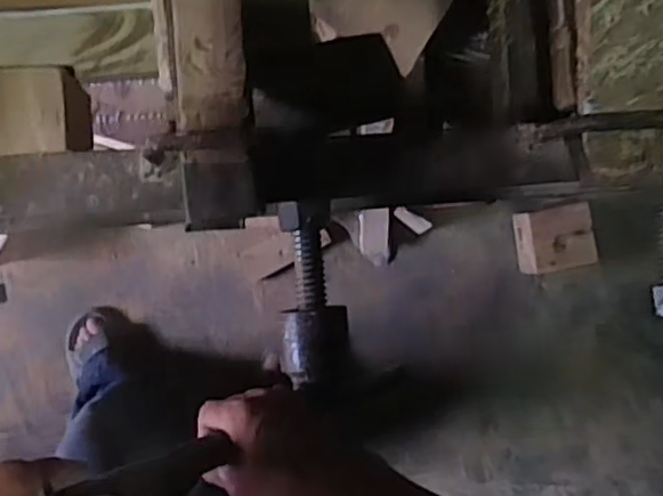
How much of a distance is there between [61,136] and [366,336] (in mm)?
937

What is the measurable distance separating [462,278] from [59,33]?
1.001 metres

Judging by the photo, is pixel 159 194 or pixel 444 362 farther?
pixel 444 362

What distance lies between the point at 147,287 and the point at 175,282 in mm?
52

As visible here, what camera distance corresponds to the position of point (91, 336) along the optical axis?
128.4 centimetres

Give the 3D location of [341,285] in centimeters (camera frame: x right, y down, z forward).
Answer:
(1.9, 7.3, 138.1)

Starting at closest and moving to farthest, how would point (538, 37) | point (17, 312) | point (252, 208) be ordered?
point (252, 208)
point (538, 37)
point (17, 312)

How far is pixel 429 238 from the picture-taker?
1.341m

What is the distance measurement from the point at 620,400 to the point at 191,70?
1.184 m

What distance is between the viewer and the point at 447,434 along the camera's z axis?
1418 millimetres

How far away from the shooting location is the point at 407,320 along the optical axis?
1388mm

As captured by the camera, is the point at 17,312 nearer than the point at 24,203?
No

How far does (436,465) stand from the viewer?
1.402 meters

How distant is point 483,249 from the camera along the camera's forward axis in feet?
4.642

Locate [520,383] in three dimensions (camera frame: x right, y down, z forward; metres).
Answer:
(0.375, 0.269, 1.434)

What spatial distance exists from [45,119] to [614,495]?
1.298 meters

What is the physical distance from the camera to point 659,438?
140.5cm

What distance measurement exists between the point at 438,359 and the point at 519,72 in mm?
800

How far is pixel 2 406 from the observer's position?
1.314 m

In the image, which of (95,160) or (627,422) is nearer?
(95,160)

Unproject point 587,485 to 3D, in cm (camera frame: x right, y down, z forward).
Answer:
(49.8, 46.3, 142.0)

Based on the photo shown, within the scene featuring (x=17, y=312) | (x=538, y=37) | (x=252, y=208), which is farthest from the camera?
(x=17, y=312)

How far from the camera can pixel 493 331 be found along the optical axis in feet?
4.740
